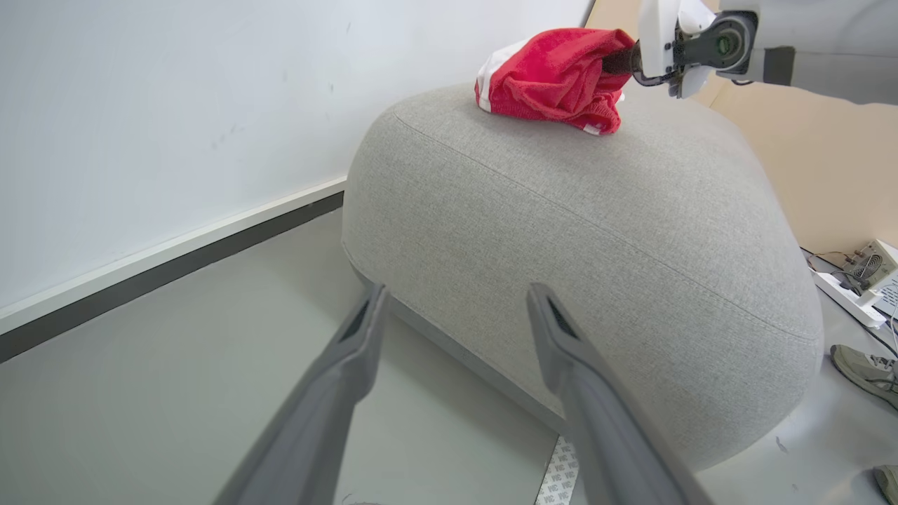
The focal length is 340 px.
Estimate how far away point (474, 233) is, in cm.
36.2
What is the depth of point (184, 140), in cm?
43.1
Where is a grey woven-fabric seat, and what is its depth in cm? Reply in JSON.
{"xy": [596, 232], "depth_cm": 32.5}
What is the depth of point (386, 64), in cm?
65.1
